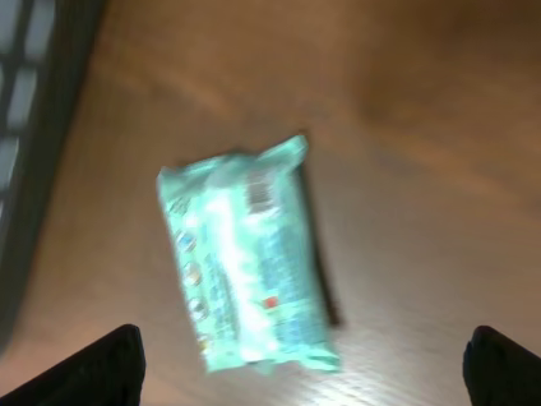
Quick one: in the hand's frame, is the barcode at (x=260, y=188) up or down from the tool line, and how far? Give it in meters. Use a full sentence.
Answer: The TCP, moving up or down in the end effector's frame to center on the barcode at (x=260, y=188), needs to go 0.022 meters down.
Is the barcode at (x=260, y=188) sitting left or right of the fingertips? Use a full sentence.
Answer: The barcode at (x=260, y=188) lies to the gripper's left.
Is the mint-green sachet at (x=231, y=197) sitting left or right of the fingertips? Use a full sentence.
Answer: The mint-green sachet at (x=231, y=197) lies to the gripper's left.
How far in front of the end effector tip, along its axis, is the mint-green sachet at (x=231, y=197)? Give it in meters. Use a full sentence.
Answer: The fingertips would come level with the mint-green sachet at (x=231, y=197) after a forward move of 0.141 meters.
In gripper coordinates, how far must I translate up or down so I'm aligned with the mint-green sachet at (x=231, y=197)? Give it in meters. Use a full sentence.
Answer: The up/down offset of the mint-green sachet at (x=231, y=197) from the tool axis, in the tool frame, is 0.028 meters down.
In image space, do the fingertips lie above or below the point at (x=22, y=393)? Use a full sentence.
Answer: The fingertips appear above the point at (x=22, y=393) in the frame.
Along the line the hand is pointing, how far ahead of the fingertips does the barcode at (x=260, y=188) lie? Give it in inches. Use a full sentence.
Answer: Depth-wise, along the approach, the barcode at (x=260, y=188) lies in front of the fingers by 5.5 inches.
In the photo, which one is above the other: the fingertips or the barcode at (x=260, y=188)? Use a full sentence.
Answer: In the photo, the barcode at (x=260, y=188) is above the fingertips.
